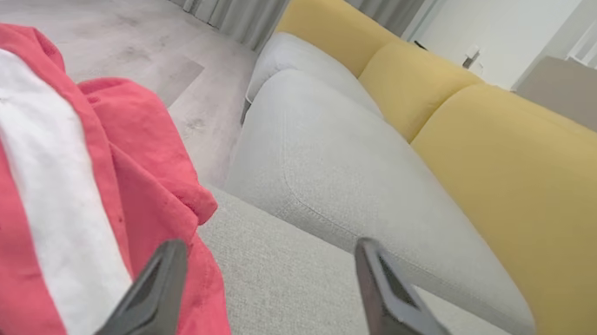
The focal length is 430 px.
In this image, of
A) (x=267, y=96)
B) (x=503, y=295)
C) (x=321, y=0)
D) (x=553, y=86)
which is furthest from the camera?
(x=321, y=0)

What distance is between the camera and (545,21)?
1.930m

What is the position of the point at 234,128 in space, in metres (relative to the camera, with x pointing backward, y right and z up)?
(-1.773, -0.266, 0.159)

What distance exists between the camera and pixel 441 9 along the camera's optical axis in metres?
3.146

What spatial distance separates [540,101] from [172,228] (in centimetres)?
183.5

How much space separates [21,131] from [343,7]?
280.4 centimetres

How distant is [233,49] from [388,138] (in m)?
2.102

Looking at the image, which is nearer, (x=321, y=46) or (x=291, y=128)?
(x=291, y=128)

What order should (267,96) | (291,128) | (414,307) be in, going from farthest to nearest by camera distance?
(267,96) → (291,128) → (414,307)

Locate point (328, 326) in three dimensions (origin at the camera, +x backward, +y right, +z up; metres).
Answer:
(-0.306, 0.022, -0.118)

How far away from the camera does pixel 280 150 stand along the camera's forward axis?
2.572 feet

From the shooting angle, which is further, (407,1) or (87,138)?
(407,1)

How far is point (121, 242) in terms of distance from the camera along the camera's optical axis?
0.544ft

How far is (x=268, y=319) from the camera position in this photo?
0.275 meters

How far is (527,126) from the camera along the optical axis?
121.4cm

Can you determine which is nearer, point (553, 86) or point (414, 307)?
point (414, 307)

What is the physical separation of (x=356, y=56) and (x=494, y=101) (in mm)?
1458

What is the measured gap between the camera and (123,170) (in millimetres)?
183

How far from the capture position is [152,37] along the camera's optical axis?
7.345 feet

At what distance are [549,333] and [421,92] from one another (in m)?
1.237

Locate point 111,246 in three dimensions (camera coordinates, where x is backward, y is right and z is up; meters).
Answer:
(-0.157, -0.072, -0.030)

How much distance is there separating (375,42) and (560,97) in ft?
4.379

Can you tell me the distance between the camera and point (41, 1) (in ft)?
5.846
